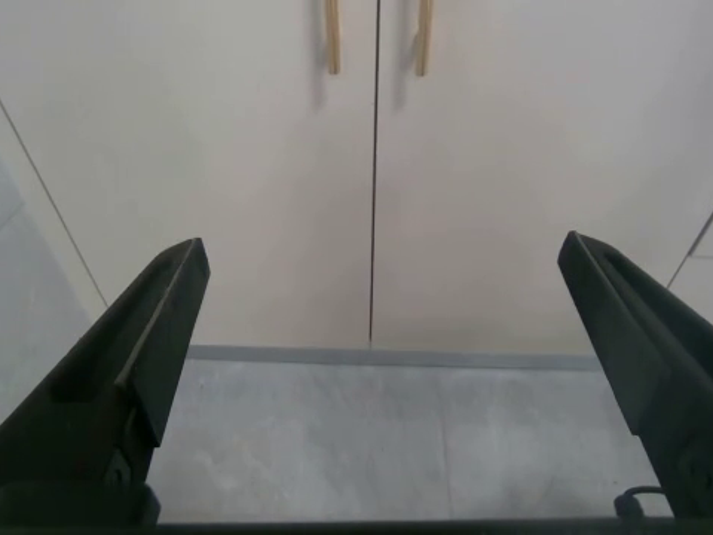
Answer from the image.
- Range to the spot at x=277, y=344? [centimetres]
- about 76.4 centimetres
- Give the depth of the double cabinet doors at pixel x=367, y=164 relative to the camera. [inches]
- about 21.2 inches
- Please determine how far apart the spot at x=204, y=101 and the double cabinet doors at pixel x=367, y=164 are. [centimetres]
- about 18.4 centimetres
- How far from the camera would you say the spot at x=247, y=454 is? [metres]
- about 0.755 metres
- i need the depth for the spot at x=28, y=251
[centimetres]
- about 60.2 centimetres
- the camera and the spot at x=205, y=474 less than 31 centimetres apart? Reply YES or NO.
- NO
